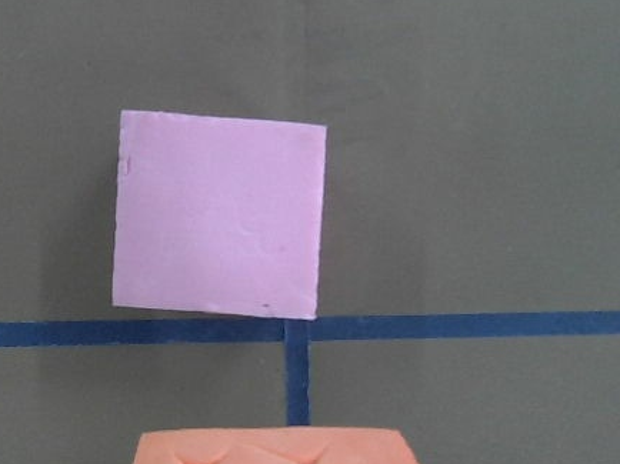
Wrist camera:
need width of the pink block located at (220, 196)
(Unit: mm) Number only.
59
